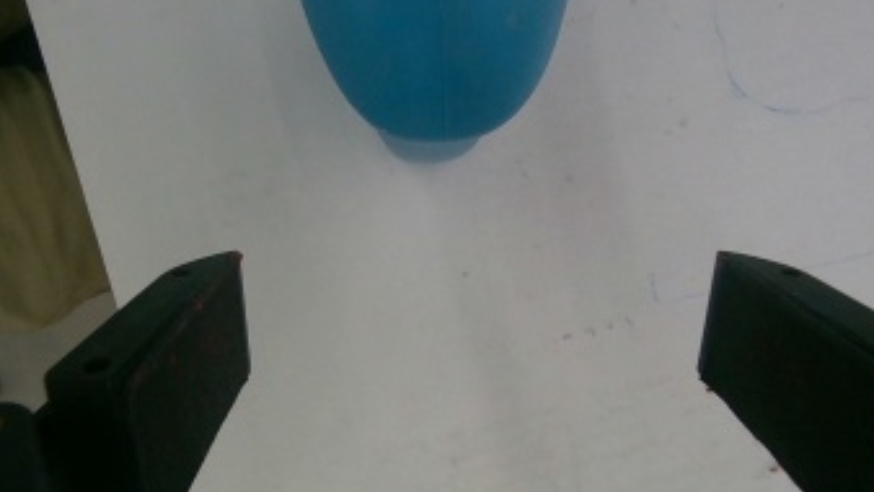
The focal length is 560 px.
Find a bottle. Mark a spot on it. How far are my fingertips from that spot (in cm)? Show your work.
Where the fingertips would meet: at (465, 280), depth ≈ 11.2 cm
Bottle: at (435, 27), depth ≈ 9.4 cm
Ahead = object depth − fingertip depth = 9.4 − 11.2 = -1.8 cm
Right of the fingertips ≈ -0.6 cm
Down from the fingertips ≈ -4.3 cm
Total distance = √(ahead² + right² + down²) = √((-1.8)² + (-0.6)² + (-4.3)²) = 4.7 cm
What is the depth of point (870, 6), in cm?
25.1
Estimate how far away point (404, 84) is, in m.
0.10
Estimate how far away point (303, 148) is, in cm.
25.8
